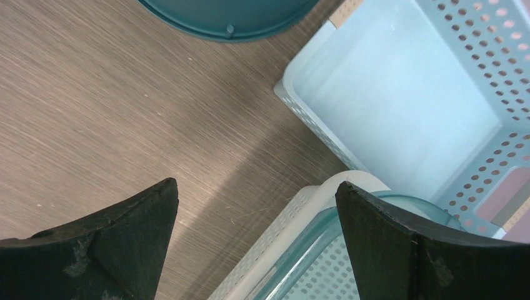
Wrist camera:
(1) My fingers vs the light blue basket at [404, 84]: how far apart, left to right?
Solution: right by 176 millimeters
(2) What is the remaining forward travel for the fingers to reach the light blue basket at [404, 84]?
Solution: approx. 190 millimeters
